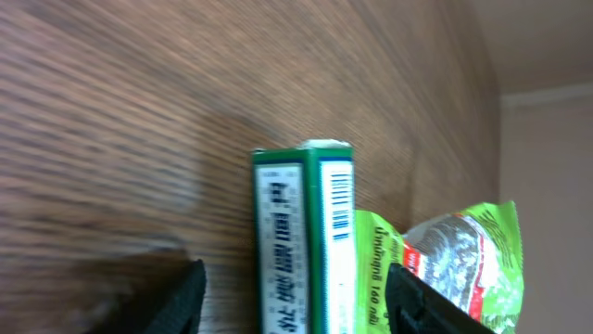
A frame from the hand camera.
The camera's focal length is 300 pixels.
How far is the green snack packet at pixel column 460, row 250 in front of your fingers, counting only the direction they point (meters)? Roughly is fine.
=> 0.06 m.
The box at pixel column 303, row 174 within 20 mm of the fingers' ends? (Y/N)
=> N.
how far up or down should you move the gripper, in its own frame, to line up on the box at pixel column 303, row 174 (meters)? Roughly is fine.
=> Up 0.03 m.
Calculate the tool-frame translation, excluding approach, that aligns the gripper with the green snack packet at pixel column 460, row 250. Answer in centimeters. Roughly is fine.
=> Right 10 cm / down 4 cm.
